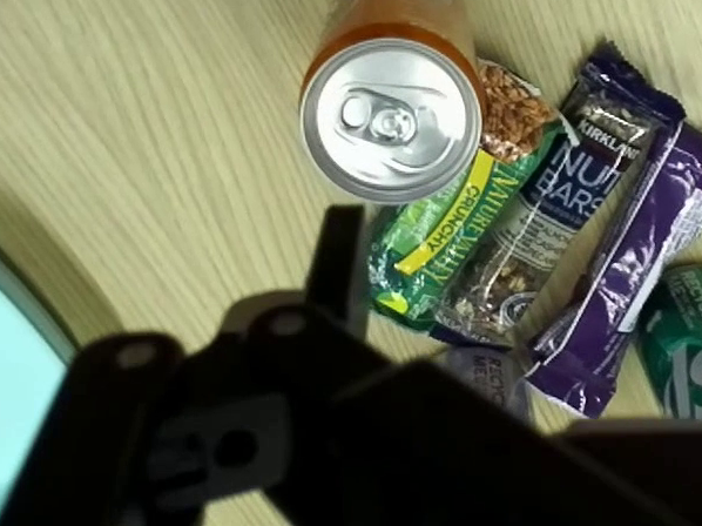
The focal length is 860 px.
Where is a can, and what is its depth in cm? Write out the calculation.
Location: (389, 103)
Endpoints: (304, 80), (478, 80)
Apparent size = 478 - 304 = 174 px
True size: about 5.1 cm
Depth = focal length * true size / apparent size = 860 * 5.1 / 174 = 25.2 cm
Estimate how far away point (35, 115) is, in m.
0.362
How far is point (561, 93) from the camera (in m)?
0.360
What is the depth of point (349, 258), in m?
0.136
